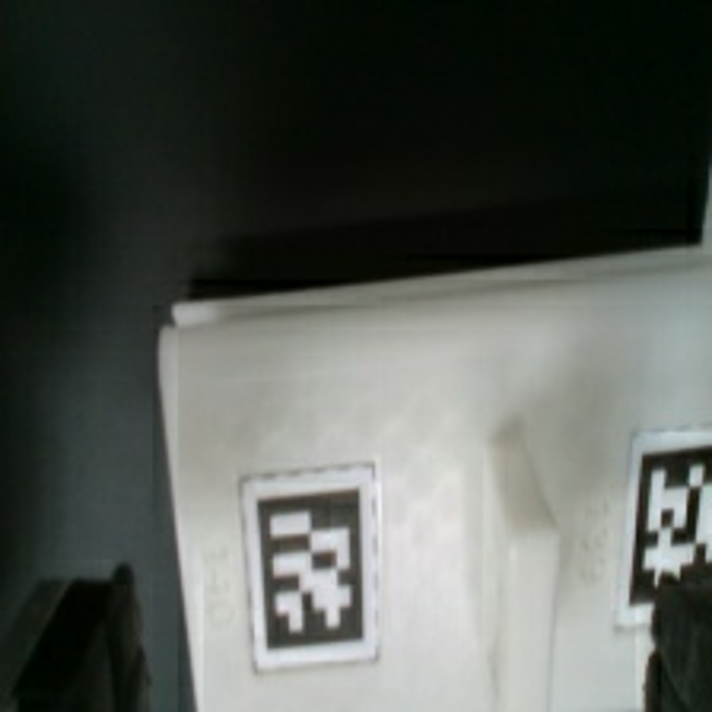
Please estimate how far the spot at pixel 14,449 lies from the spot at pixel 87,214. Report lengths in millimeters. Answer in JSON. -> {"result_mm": 35}
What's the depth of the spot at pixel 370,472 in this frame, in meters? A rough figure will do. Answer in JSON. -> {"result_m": 0.10}
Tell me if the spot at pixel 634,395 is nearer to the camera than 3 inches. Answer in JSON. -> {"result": false}
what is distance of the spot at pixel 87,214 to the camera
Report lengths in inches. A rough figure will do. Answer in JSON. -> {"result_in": 4}
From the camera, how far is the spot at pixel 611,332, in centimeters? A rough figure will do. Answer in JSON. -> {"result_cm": 9}
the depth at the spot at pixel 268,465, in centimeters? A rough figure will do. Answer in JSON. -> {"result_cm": 10}
